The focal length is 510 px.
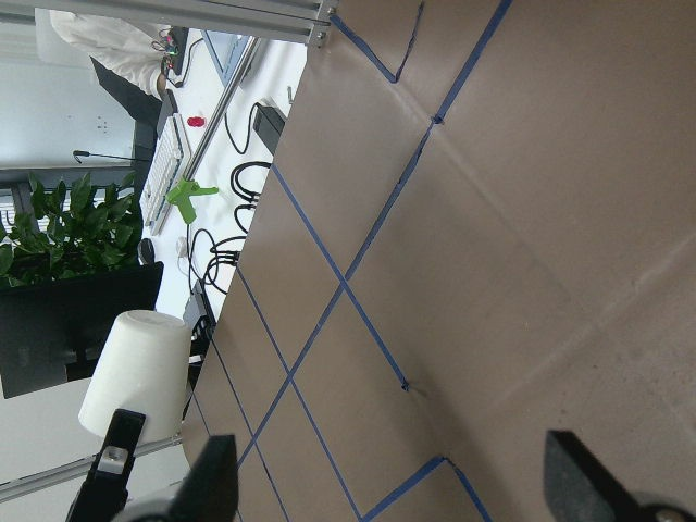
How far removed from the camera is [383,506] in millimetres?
660

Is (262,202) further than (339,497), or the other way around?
(262,202)

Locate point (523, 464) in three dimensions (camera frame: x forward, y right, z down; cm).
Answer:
(46.9, 16.1, 18.9)

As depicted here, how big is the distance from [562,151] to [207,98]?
0.915 m

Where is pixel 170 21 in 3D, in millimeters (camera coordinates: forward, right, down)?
(511, -182, -243)

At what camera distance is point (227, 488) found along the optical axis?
13.6 centimetres

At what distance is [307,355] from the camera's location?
76.8 cm

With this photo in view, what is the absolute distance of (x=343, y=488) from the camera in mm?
735

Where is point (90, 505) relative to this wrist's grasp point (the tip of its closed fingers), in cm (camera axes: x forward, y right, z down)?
(18.7, -19.1, 11.1)

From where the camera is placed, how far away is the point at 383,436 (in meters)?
0.638

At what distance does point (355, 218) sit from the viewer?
62.6cm

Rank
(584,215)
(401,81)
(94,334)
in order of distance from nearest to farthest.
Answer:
(584,215) → (401,81) → (94,334)

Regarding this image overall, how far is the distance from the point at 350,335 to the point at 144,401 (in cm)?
31.8

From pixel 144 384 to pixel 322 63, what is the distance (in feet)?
1.440

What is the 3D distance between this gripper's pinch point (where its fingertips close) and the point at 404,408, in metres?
0.457

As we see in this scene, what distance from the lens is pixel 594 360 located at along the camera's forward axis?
400 millimetres

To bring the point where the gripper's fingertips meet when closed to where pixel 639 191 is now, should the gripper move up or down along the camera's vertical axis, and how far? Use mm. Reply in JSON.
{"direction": "up", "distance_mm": 106}

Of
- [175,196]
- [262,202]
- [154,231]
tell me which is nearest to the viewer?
[262,202]

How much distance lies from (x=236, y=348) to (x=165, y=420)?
23.45 inches

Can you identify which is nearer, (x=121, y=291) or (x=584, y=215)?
(x=584, y=215)

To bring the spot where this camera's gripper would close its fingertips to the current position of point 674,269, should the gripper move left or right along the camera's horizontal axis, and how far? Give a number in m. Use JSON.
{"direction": "right", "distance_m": 0.210}

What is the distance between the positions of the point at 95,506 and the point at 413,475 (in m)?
0.368

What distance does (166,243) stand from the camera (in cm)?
150.6

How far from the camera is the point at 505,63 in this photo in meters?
0.429

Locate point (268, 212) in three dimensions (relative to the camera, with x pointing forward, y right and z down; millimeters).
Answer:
(807, -131, -77)

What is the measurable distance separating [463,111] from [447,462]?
0.368 m

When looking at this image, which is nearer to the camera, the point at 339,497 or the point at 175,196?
the point at 339,497
